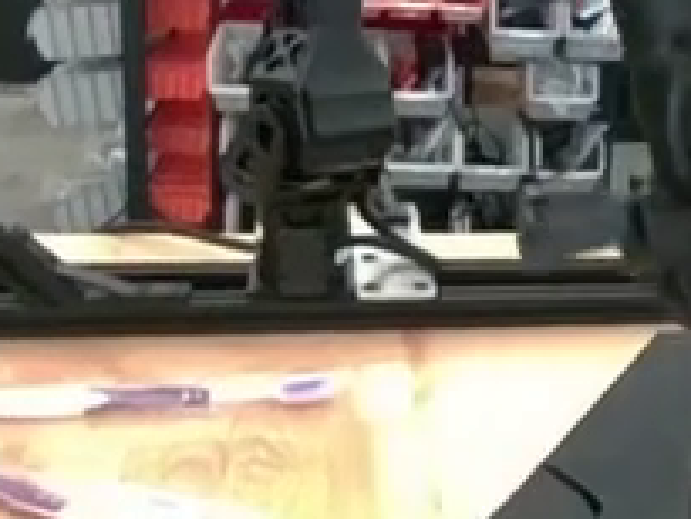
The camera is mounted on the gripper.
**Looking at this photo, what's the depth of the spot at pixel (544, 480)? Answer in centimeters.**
Looks like 7.3 cm.

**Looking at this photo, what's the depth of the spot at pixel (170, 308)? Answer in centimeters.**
Looks like 68.8 cm.

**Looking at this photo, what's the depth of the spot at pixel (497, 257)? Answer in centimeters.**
Looks like 76.6 cm.

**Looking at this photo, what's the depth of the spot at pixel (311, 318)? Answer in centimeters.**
Looks like 69.1 cm.

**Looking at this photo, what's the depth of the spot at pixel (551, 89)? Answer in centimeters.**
Looks like 225.5 cm.

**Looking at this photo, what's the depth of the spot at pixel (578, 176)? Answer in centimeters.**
Looks like 231.2 cm.

